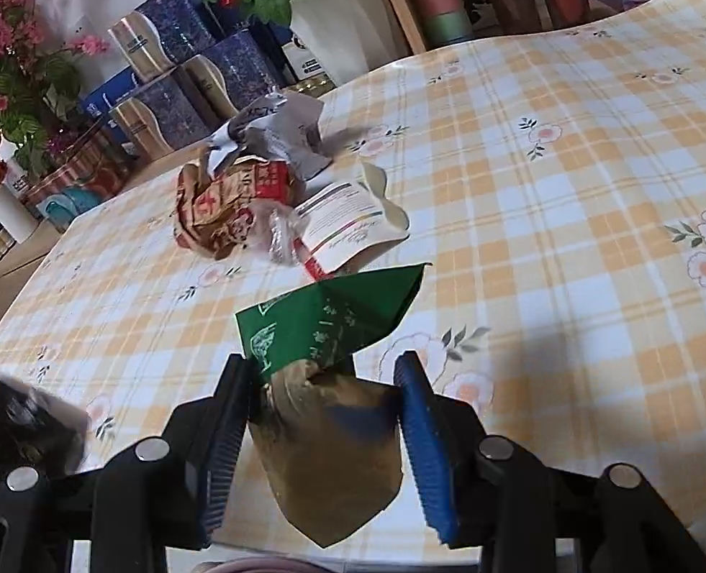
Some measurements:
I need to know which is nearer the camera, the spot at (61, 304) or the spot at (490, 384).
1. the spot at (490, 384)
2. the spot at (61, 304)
1. the spot at (490, 384)
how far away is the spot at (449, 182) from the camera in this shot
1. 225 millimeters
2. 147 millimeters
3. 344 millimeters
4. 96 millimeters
3. 344 millimeters
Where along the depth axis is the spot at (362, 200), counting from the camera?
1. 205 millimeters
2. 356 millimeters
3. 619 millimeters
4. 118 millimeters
2. 356 millimeters
